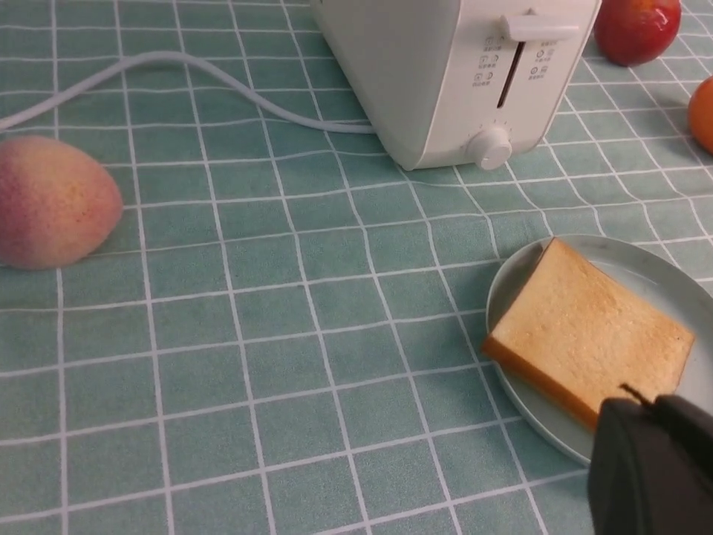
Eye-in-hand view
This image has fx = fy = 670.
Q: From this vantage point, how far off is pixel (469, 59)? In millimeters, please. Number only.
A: 415
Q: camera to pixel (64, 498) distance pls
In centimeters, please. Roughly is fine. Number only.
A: 32
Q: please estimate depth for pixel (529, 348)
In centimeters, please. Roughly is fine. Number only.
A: 37
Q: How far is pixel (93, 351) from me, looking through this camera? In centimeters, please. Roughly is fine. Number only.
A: 37
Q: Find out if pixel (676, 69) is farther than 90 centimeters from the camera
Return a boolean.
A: False
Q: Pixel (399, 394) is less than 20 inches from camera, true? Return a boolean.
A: True
